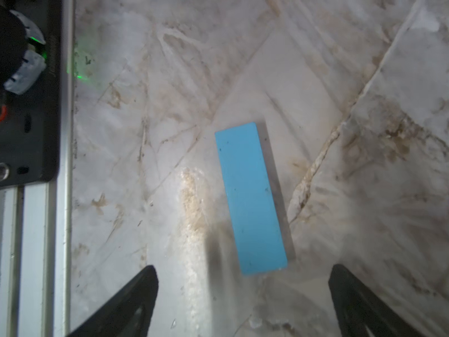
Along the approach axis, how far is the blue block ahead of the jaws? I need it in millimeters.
about 32mm
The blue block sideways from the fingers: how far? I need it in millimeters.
3mm to the right
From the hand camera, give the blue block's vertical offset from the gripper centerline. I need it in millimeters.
16mm up
